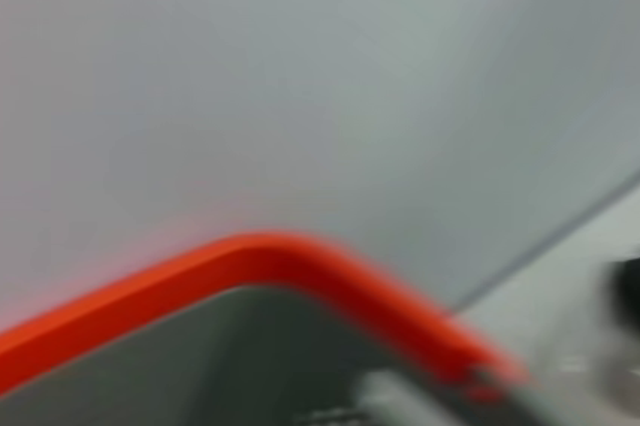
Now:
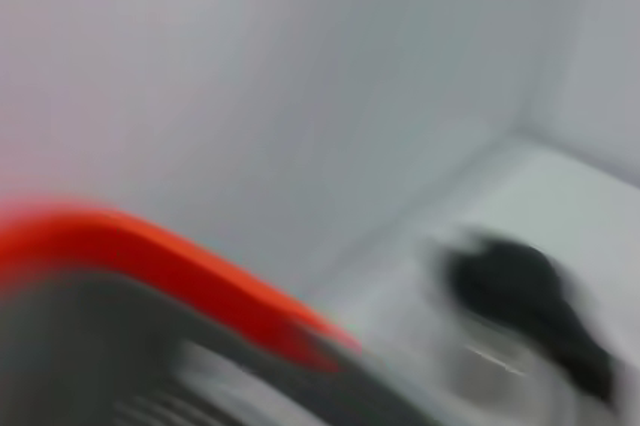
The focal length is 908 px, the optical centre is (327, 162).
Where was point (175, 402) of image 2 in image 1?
[349, 422]
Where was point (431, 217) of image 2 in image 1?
[600, 215]
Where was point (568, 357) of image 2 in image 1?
out of view
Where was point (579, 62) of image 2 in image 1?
out of view
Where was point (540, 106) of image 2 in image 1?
out of view
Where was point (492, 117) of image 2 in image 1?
out of view
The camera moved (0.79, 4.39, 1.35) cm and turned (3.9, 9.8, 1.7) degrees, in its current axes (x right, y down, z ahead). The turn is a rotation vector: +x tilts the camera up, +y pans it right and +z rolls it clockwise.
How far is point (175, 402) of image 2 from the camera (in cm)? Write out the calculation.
Match in image 1: (349, 422)
Lens distortion: small
With the camera's turn undone = (349, 422) rotated by (-3.9, -9.8, -1.7) degrees = (200, 495)
Disparity in y = 495 - 402 = 93 px
Pixels from centre = 495 - 162 = 333 px
Depth = (focal length * move down - pixels from centre * move ahead) / disparity = (908 * 4.39 - 333 * 1.35) / 93 = (3986.12 - 449.55) / 93 = 3536.57 / 93 = 38.0 cm
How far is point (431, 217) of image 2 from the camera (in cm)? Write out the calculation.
Match in image 1: (600, 215)
Lens distortion: small
With the camera's turn undone = (600, 215) rotated by (-3.9, -9.8, -1.7) degrees = (441, 269)
Disparity in y = 269 - 217 = 52 px
Pixels from centre = 269 - 162 = 107 px
Depth = (focal length * move down - pixels from centre * move ahead) / disparity = (908 * 4.39 - 107 * 1.35) / 52 = (3986.12 - 144.45) / 52 = 3841.67 / 52 = 73.9 cm
